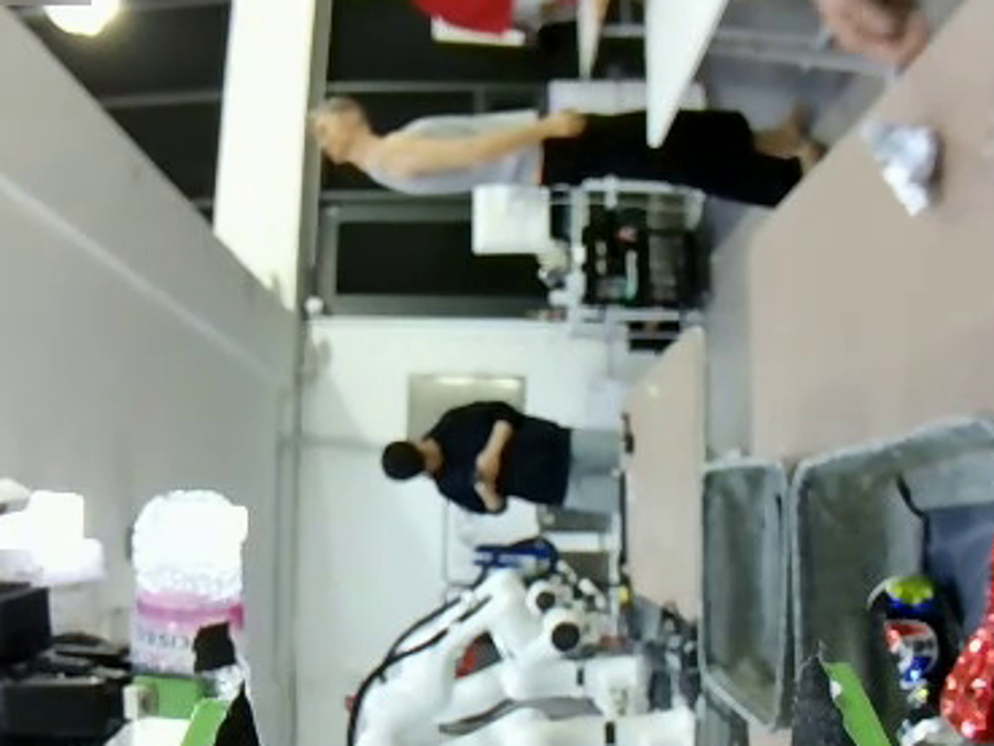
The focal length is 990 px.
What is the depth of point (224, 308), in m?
4.854
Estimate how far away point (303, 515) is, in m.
5.938
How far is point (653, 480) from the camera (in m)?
2.380
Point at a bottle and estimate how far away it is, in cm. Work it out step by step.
Position in the image: (189, 534)
Edges: (186, 673), (190, 490)
Span in pixels = √((190 - 186)² + (673 - 490)²) = 183 px
True span ≈ 9.5 cm
Depth = focal length × true span / span in pixels = 990 × 9.5 / 183 = 51.4 cm
